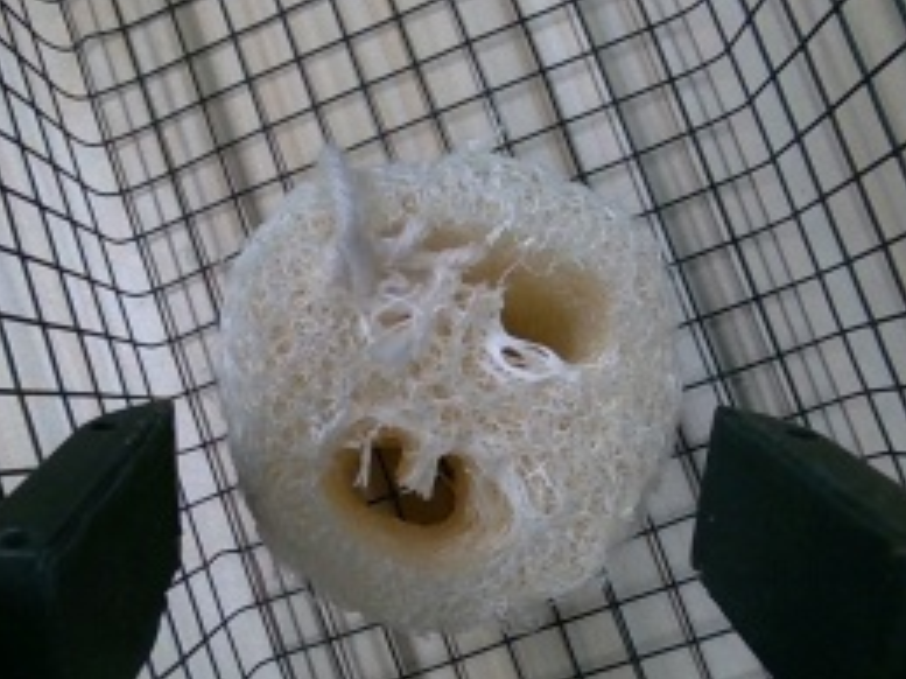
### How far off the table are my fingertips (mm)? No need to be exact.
65 millimetres

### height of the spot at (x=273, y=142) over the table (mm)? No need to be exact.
0 millimetres

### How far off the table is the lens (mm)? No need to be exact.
177 millimetres

